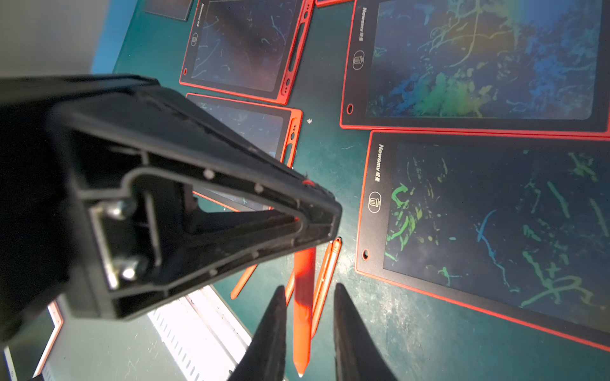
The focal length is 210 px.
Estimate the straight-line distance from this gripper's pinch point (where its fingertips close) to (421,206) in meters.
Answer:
0.16

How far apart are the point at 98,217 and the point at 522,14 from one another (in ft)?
1.03

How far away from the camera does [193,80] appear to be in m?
0.36

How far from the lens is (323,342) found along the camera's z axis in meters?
0.24

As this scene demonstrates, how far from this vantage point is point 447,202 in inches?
7.91

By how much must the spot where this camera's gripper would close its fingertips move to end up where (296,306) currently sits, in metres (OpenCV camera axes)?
(-0.005, 0.008, 0.010)

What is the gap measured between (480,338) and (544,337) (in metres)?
0.04

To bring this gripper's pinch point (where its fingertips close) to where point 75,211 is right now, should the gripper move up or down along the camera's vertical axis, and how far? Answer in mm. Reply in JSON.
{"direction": "up", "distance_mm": 43}

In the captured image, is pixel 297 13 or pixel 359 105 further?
pixel 297 13

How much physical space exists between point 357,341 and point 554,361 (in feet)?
0.72

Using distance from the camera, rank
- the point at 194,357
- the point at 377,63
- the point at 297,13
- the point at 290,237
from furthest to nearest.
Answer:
1. the point at 194,357
2. the point at 297,13
3. the point at 377,63
4. the point at 290,237

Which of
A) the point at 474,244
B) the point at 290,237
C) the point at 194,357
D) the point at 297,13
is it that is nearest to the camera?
the point at 290,237

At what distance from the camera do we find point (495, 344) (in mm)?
181

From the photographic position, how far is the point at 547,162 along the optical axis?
175 millimetres

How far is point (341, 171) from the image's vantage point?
0.25 metres

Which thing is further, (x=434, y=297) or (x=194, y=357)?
(x=194, y=357)

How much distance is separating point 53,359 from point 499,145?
0.89 metres

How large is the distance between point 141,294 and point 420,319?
230 mm

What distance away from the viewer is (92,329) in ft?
1.41

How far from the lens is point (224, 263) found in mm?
74

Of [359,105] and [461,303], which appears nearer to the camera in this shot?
[461,303]

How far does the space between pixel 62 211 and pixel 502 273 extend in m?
0.27

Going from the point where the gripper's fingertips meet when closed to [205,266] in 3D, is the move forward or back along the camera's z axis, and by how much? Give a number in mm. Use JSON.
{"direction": "back", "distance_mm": 23}

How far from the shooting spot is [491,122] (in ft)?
0.63

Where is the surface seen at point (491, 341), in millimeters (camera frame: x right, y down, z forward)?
(158, 130, 182)

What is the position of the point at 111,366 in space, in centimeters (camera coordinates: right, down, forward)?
(-35.4, 32.2, 39.3)

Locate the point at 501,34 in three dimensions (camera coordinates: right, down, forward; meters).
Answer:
(0.178, -0.121, 0.193)
